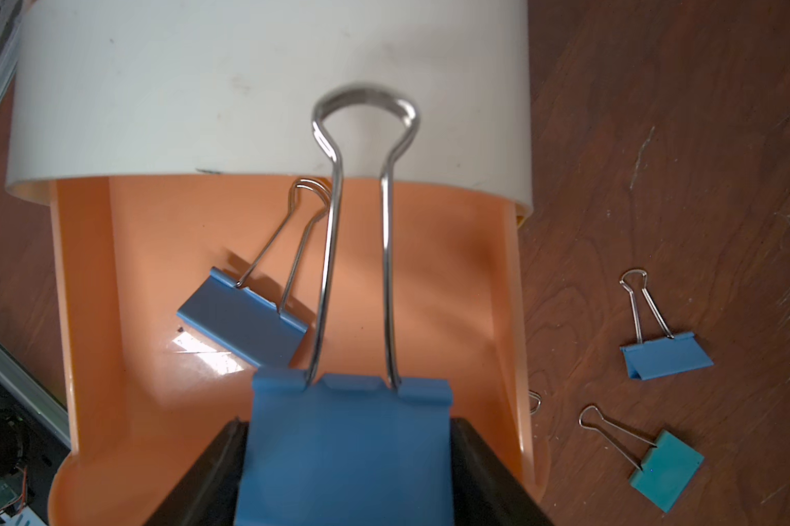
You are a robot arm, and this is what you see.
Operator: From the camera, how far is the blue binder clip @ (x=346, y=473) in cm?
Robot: 7.8 cm
